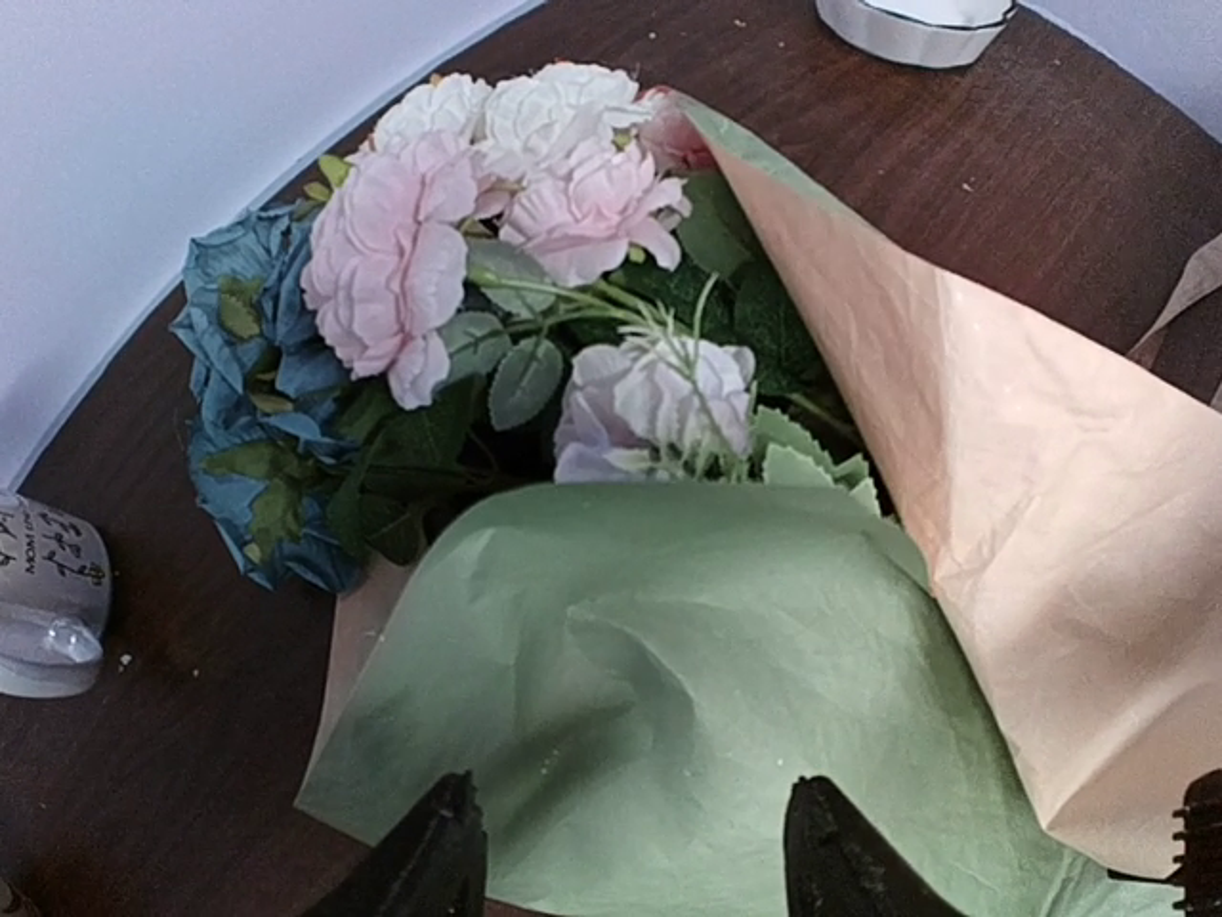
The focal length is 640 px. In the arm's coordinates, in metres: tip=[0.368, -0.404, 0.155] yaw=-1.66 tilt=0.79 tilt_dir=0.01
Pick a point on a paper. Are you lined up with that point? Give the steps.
Paper: pixel (1117, 721)
Going straight down, the gripper lands at: (669, 752)
Gap right in the image ≈ 0.147 m
Gap up in the image ≈ -0.001 m
Image right, in the arm's axes = (cos(yaw), sin(yaw)) = (cos(-1.66), sin(-1.66)) = (-0.089, -0.996)
Image up, in the arm's axes = (-sin(yaw), cos(yaw)) = (0.996, -0.089)
Move = gap right × image right + gap up × image up = 0.147 × (-0.089, -0.996) + (-0.001) × (0.996, -0.089) = (-0.014, -0.146) m
New position = tip + move = (0.368, -0.404) + (-0.014, -0.146) = (0.354, -0.550) m
Distance to move = √((-0.014)² + (-0.146)²) = 0.147 m
Lined up (within 0.02 m)? 0.147 ≥ 0.02, so no
